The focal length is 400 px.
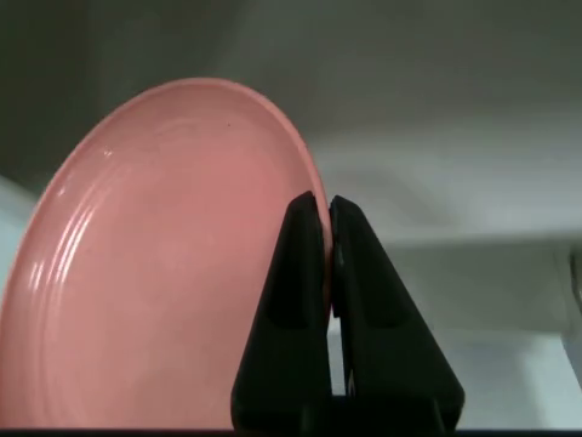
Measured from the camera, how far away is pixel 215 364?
0.466 feet

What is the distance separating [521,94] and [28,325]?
29.0 cm

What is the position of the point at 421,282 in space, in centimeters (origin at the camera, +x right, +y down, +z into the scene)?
(15.6, 7.7, 47.1)

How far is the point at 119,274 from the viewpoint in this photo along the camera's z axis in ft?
0.567

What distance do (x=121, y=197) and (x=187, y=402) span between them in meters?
0.095

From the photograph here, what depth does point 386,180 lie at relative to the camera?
0.243 metres

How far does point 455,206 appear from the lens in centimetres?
22.4

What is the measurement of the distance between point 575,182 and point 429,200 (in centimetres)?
7.5

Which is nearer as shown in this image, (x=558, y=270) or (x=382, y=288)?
(x=382, y=288)

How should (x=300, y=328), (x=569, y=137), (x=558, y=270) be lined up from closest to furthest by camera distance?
(x=300, y=328) < (x=569, y=137) < (x=558, y=270)

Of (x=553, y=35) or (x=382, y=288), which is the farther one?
(x=553, y=35)

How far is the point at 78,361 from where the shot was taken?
0.168 metres

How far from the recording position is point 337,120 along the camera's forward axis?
271 mm

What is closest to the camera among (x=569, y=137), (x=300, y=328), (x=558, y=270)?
(x=300, y=328)

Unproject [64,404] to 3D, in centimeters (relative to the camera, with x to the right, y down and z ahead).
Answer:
(-9.3, 7.7, 16.2)

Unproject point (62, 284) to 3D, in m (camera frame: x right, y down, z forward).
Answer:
(-0.106, 0.031, 0.183)

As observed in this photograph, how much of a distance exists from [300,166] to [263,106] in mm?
26

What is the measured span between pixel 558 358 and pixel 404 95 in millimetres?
452

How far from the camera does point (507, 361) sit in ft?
1.717

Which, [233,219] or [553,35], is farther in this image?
[553,35]

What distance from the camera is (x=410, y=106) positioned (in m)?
0.256

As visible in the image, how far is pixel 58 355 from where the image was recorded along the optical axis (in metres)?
0.172

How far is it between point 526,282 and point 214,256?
0.403 m
